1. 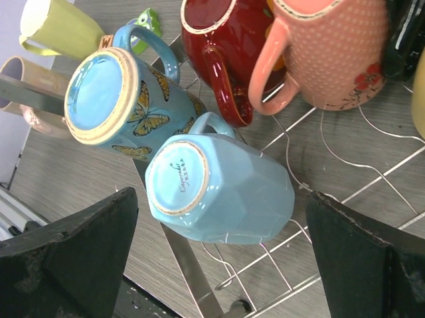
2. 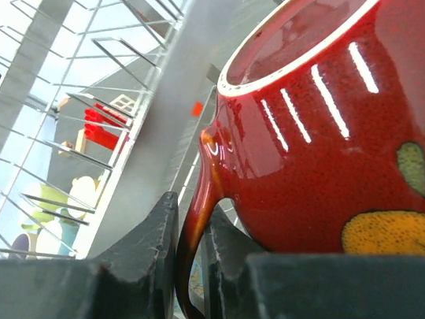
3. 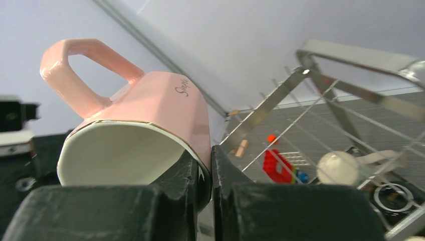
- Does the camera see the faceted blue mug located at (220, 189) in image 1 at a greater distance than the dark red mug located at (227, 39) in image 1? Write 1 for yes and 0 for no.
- 0
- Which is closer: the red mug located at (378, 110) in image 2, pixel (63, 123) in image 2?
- The red mug located at (378, 110) in image 2
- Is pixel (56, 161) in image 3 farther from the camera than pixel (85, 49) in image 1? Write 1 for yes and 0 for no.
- 0
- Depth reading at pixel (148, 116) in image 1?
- 9.1 inches
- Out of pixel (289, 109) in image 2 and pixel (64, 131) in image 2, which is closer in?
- Pixel (289, 109) in image 2
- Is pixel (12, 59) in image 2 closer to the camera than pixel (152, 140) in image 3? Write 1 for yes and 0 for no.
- 0
